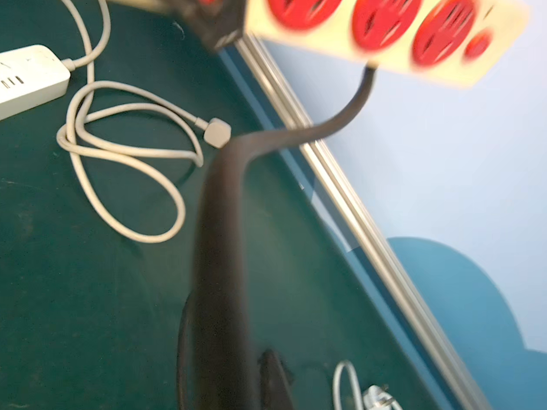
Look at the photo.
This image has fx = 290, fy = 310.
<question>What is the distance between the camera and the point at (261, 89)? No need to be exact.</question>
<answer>Around 52 cm.</answer>
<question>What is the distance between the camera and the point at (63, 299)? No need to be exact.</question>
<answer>Around 23 cm.</answer>
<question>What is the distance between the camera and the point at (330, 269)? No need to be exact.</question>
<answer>Around 54 cm.</answer>
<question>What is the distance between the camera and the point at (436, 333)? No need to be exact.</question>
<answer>Around 50 cm.</answer>
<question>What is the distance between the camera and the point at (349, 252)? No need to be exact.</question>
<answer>Around 55 cm.</answer>
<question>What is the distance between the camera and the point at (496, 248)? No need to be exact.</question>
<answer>Around 46 cm.</answer>
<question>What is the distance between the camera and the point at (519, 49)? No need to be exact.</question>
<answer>Around 37 cm.</answer>
